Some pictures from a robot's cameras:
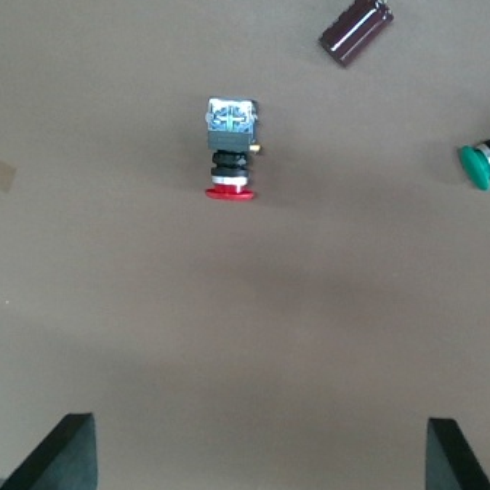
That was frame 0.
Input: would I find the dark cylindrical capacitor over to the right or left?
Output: right
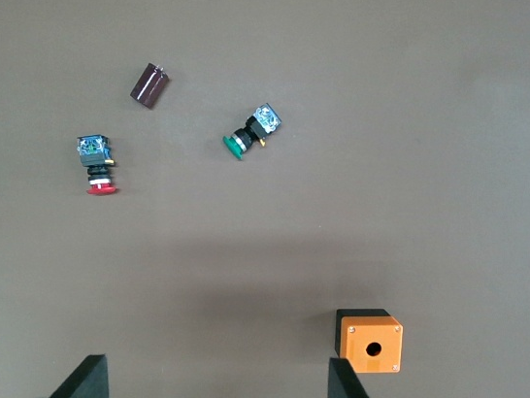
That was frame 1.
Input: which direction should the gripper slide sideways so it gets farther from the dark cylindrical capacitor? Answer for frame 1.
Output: right
